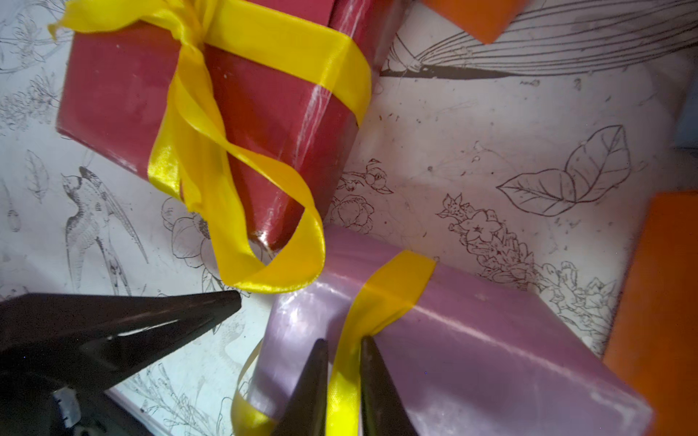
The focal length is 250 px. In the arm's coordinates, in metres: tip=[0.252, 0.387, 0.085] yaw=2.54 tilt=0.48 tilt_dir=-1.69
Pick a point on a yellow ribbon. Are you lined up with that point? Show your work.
Yellow ribbon: pixel (381, 299)
Where the gripper would land: (344, 353)
Gap right in the picture ≈ 0.013 m
Gap up in the picture ≈ 0.021 m
Picture right, in the arm's axes = (cos(yaw), sin(yaw)) = (cos(2.54), sin(2.54)) = (-0.824, 0.566)
Picture up, in the arm's axes = (-sin(yaw), cos(yaw)) = (-0.566, -0.824)
Move = gap right * picture right + gap up * picture up = 0.013 * (-0.824, 0.566) + 0.021 * (-0.566, -0.824) = (-0.023, -0.010) m
Goal = tip + move = (0.252, 0.387) + (-0.023, -0.010) = (0.229, 0.377) m
Distance to move = sqrt((-0.023)^2 + (-0.010)^2) = 0.025 m
Lined up (within 0.02 m)? 0.025 >= 0.02, so no
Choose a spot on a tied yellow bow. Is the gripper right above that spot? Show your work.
Tied yellow bow: pixel (212, 158)
Where the gripper would land: (344, 353)
Gap right in the picture ≈ -0.050 m
Gap up in the picture ≈ 0.070 m
Picture right, in the arm's axes = (cos(yaw), sin(yaw)) = (cos(2.54), sin(2.54)) = (-0.824, 0.566)
Picture up, in the arm's axes = (-sin(yaw), cos(yaw)) = (-0.566, -0.824)
Move = gap right * picture right + gap up * picture up = -0.050 * (-0.824, 0.566) + 0.070 * (-0.566, -0.824) = (0.002, -0.086) m
Goal = tip + move = (0.252, 0.387) + (0.002, -0.086) = (0.254, 0.301) m
Distance to move = sqrt(0.002^2 + (-0.086)^2) = 0.086 m
Lined up (within 0.02 m)? 0.086 >= 0.02, so no
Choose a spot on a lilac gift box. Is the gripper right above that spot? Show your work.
Lilac gift box: pixel (472, 340)
Where the gripper would land: (344, 353)
Gap right in the picture ≈ 0.045 m
Gap up in the picture ≈ 0.010 m
Picture right, in the arm's axes = (cos(yaw), sin(yaw)) = (cos(2.54), sin(2.54)) = (-0.824, 0.566)
Picture up, in the arm's axes = (-sin(yaw), cos(yaw)) = (-0.566, -0.824)
Move = gap right * picture right + gap up * picture up = 0.045 * (-0.824, 0.566) + 0.010 * (-0.566, -0.824) = (-0.043, 0.017) m
Goal = tip + move = (0.252, 0.387) + (-0.043, 0.017) = (0.209, 0.404) m
Distance to move = sqrt((-0.043)^2 + 0.017^2) = 0.046 m
Lined up (within 0.02 m)? 0.046 >= 0.02, so no
